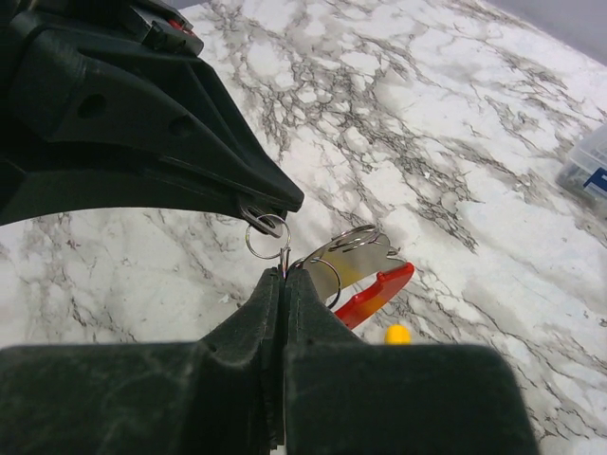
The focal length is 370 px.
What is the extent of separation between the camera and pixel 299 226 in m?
0.34

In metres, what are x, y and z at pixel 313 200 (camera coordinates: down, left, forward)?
(-0.028, -0.007, 0.351)

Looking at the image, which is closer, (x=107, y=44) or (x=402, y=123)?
(x=107, y=44)

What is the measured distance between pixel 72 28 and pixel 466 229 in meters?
0.32

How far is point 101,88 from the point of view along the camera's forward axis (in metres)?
0.09

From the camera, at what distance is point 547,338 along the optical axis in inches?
10.75

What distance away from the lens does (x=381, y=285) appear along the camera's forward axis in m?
0.18

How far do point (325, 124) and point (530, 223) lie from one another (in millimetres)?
226

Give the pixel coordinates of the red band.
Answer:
(379, 294)

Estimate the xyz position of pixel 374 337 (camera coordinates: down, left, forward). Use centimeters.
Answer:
(8.1, -5.1, 27.8)

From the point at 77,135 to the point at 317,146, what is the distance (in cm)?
31.5

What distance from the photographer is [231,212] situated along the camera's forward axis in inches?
6.28

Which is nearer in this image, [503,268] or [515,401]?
[515,401]

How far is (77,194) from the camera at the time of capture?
11.1cm

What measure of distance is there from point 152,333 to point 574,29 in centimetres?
62.1

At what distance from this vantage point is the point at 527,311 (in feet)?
0.94

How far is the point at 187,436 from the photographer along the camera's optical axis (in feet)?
0.11

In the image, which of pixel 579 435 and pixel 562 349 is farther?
pixel 562 349
